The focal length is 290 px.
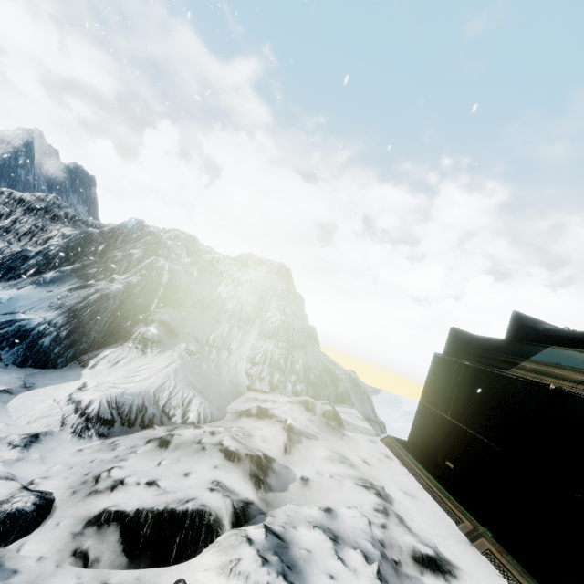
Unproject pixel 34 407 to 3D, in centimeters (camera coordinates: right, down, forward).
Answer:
(-511, 229, 579)

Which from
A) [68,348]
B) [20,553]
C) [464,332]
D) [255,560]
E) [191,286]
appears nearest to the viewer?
[255,560]

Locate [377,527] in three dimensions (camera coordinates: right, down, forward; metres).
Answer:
(1.25, 3.46, 4.29)

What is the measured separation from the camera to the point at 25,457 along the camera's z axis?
15.1ft

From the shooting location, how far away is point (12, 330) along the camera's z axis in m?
7.37

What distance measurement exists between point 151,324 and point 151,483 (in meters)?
6.22

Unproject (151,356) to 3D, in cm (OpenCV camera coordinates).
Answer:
(-415, 191, 866)

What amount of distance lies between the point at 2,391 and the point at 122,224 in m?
8.65

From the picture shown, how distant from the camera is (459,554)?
4.40 metres

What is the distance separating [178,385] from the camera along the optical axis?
7641 mm

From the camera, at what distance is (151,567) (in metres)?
3.15

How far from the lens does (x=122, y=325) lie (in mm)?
9234

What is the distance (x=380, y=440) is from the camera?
836cm

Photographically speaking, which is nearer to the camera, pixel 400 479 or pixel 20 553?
pixel 20 553

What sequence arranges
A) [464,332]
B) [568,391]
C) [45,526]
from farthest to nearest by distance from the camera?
1. [464,332]
2. [568,391]
3. [45,526]

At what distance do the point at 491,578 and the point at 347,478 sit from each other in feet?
7.50

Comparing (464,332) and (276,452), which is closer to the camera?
(276,452)

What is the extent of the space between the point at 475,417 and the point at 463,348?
247 cm

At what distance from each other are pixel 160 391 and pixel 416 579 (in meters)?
6.03

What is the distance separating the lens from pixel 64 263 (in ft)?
35.0

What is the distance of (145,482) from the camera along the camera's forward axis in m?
4.07

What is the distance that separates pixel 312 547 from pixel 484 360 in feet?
20.2

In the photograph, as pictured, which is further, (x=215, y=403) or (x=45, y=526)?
(x=215, y=403)
